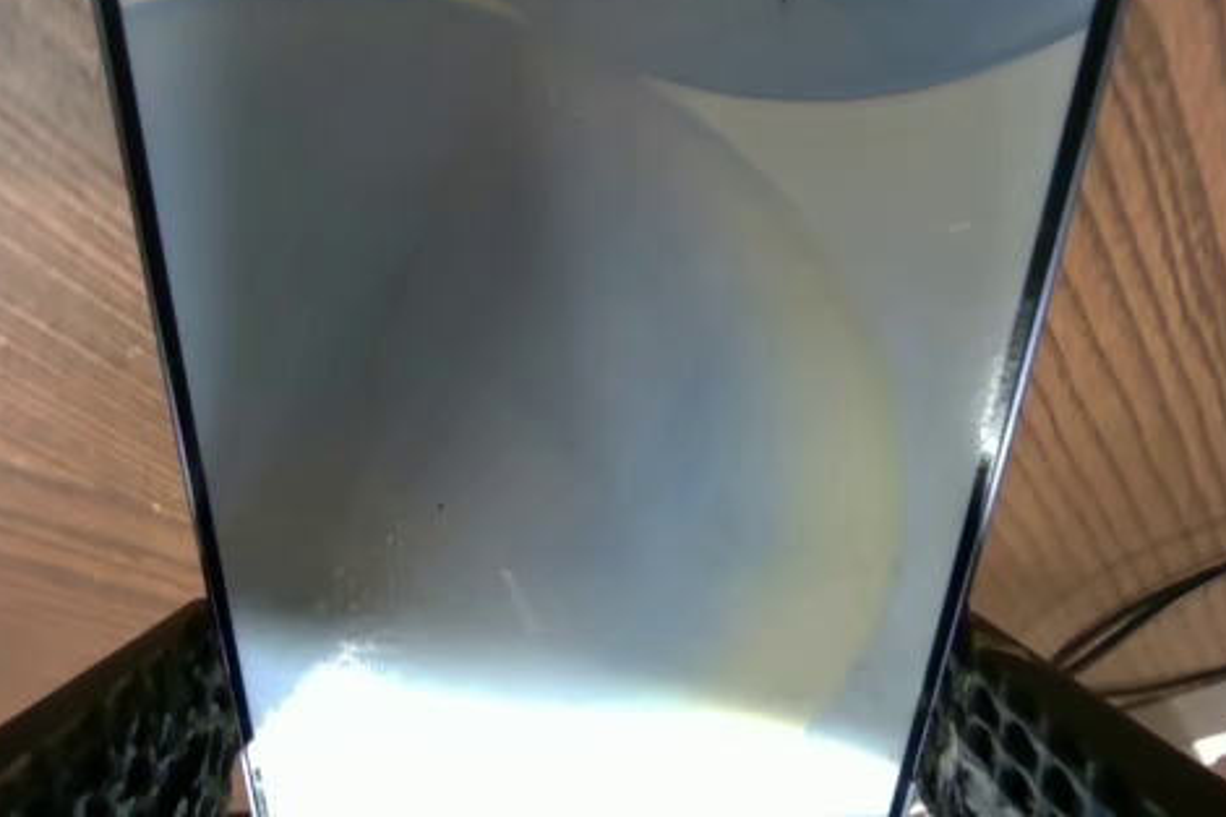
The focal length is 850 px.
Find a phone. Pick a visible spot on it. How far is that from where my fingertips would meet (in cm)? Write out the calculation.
Where the fingertips would meet: at (588, 648), depth ~ 9.5 cm
Phone: at (603, 147), depth ~ 6.7 cm
Ahead = object depth - fingertip depth = 6.7 - 9.5 = -2.8 cm
Right of the fingertips ~ 0.1 cm
Down from the fingertips ~ -5.0 cm
Straight-line distance = sqrt(ahead**2 + right**2 + down**2) = sqrt((-2.8)**2 + 0.1**2 + (-5.0)**2) = 5.7 cm
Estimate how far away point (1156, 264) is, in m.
0.195
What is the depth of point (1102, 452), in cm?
25.5
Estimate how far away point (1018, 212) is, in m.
0.067
